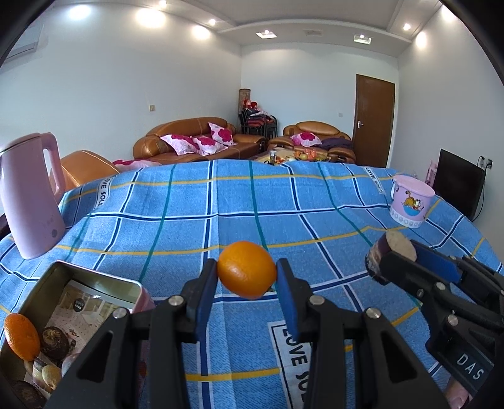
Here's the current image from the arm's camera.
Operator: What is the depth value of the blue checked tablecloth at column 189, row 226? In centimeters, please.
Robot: 28.8 cm
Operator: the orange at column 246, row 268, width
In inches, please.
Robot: 1.5 in
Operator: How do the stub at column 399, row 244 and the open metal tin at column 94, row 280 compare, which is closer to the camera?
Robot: The stub
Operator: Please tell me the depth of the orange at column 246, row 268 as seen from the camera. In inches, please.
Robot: 4.3 in
